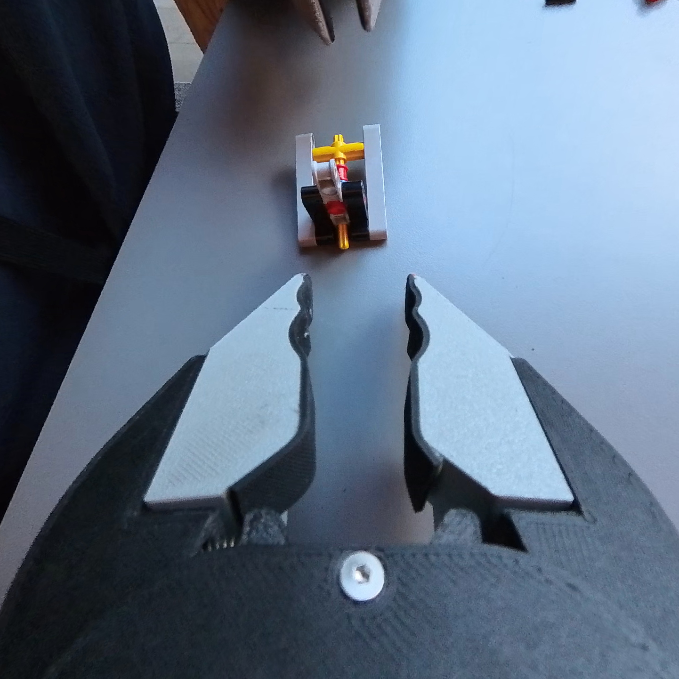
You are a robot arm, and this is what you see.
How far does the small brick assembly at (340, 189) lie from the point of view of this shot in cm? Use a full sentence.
The range from the camera to the small brick assembly at (340, 189) is 14.2 centimetres.
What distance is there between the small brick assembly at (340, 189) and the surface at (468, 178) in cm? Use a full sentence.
The straight-line distance between the small brick assembly at (340, 189) and the surface at (468, 178) is 6.9 centimetres.
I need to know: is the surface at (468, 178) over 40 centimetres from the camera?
Nope.
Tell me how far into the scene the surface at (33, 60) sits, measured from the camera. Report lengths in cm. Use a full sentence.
The surface at (33, 60) appears at a camera distance of 14.6 centimetres.
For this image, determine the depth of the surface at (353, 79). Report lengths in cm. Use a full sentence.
The surface at (353, 79) sits 19.6 centimetres from the camera.
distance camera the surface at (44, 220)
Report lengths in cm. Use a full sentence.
Measured from the camera, the surface at (44, 220) is 16.7 centimetres away.
